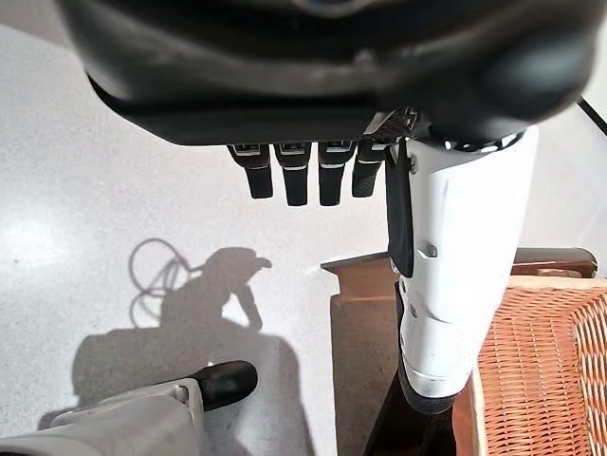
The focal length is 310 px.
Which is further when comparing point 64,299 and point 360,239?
point 360,239

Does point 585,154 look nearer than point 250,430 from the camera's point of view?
No

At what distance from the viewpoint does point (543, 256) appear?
40.2cm

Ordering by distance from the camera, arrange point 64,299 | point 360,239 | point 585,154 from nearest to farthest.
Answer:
point 64,299, point 360,239, point 585,154

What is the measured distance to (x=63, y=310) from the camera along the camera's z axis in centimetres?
48.2

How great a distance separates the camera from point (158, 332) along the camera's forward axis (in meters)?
0.51

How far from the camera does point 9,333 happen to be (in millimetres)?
456

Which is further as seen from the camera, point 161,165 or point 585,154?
point 585,154

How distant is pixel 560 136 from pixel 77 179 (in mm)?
1542

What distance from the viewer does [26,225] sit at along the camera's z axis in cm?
50.6

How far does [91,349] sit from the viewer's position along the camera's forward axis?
0.48 m

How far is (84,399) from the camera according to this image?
0.45 m

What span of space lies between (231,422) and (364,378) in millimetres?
247

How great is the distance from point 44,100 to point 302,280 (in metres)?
0.60

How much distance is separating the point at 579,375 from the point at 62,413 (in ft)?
2.24

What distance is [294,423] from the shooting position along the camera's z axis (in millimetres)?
524

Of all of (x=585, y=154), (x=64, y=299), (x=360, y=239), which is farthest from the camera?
(x=585, y=154)

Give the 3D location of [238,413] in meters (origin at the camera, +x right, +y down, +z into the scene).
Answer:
(-0.120, 0.311, 0.504)

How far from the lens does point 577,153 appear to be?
1.17m

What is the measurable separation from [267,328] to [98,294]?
0.29 m

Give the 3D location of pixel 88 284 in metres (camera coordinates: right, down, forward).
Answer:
(-0.365, 0.100, 0.503)

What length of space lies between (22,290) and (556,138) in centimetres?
160.7

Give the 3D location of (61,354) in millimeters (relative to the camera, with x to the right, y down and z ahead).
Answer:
(-379, 198, 464)
